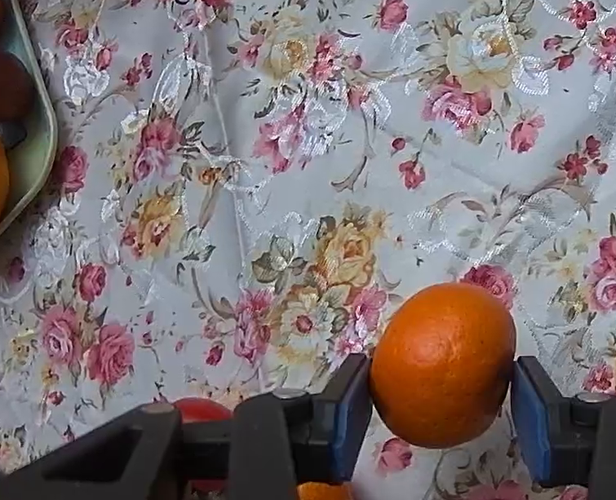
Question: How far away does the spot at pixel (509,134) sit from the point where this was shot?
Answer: around 20.1 cm

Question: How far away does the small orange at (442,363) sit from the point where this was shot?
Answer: around 11.9 cm

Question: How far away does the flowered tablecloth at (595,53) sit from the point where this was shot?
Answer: around 19.2 cm

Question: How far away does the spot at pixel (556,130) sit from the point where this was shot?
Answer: around 19.2 cm

